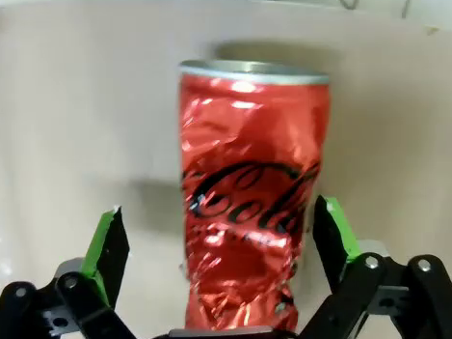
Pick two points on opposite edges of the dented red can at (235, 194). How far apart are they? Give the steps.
Real size ≈ 4.2 cm
Endpoints: (183, 194), (310, 195)
Apparent size = √((310 - 183)² + (195 - 194)²) = 127 px
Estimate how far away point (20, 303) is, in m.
0.084
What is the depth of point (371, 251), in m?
0.102
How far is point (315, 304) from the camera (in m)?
0.163
